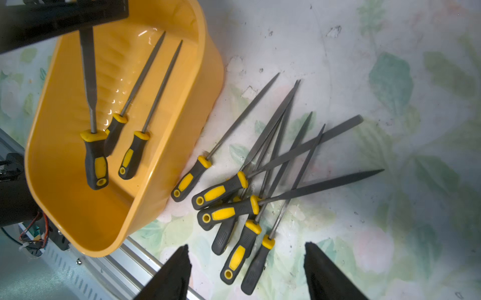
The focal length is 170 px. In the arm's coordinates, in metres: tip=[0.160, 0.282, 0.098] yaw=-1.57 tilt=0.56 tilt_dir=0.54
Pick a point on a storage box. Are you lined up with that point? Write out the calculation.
Storage box: pixel (182, 117)
Going straight down, the gripper lands at: (266, 208)
Offset right in the picture ≈ -0.060 m
Offset up in the picture ≈ 0.079 m
Picture right, in the arm's axes = (cos(yaw), sin(yaw)) = (cos(-1.57), sin(-1.57)) = (0.001, -1.000)
Picture up, in the arm's axes = (-sin(yaw), cos(yaw)) = (1.000, 0.001)
Move = offset right · picture right + offset up · picture up = -0.060 · (0.001, -1.000) + 0.079 · (1.000, 0.001) = (0.079, 0.060) m
New position = tip + move = (0.160, 0.282) + (0.079, 0.060) = (0.239, 0.342) m
Length of the move = √(0.079² + 0.060²) = 0.099 m
Lined up (within 0.02 m)? 0.099 ≥ 0.02, so no
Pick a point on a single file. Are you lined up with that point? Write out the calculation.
Single file: pixel (244, 115)
Going straight down, the gripper lands at: (266, 208)
Offset right in the picture ≈ -0.025 m
Offset up in the picture ≈ 0.091 m
Picture right, in the arm's axes = (cos(yaw), sin(yaw)) = (cos(-1.57), sin(-1.57)) = (0.001, -1.000)
Picture up, in the arm's axes = (-sin(yaw), cos(yaw)) = (1.000, 0.001)
Move = offset right · picture right + offset up · picture up = -0.025 · (0.001, -1.000) + 0.091 · (1.000, 0.001) = (0.091, 0.025) m
New position = tip + move = (0.160, 0.282) + (0.091, 0.025) = (0.251, 0.307) m
Length of the move = √(0.091² + 0.025²) = 0.094 m
Lined up (within 0.02 m)? 0.094 ≥ 0.02, so no
